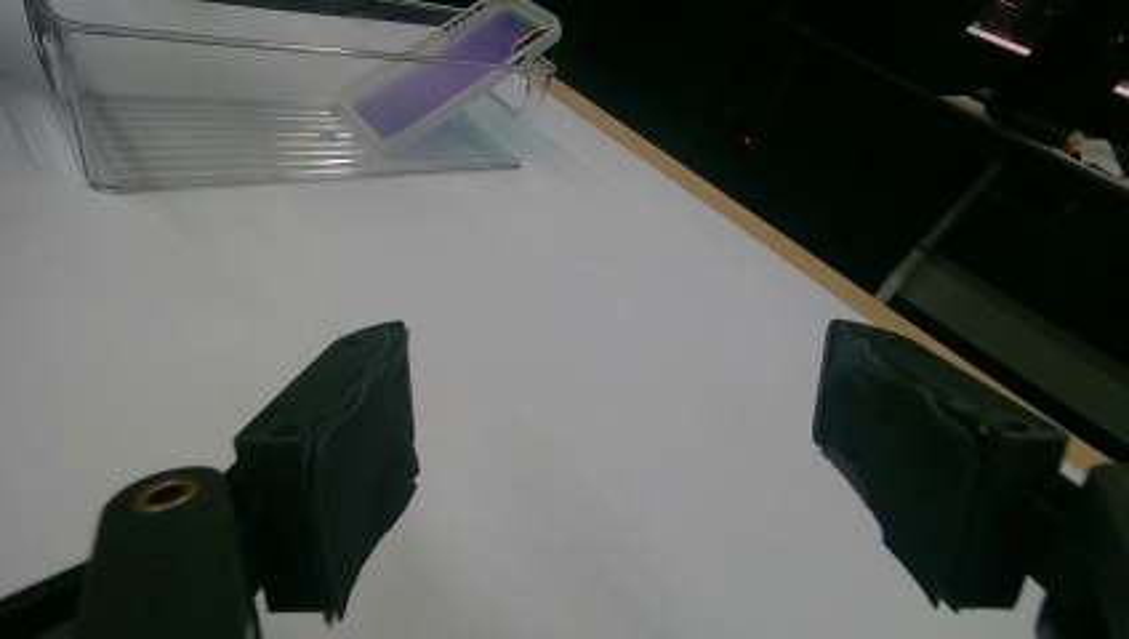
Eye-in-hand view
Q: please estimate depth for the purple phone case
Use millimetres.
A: 369
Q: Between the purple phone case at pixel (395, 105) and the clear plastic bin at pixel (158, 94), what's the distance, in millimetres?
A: 131
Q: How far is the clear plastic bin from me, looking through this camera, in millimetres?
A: 328
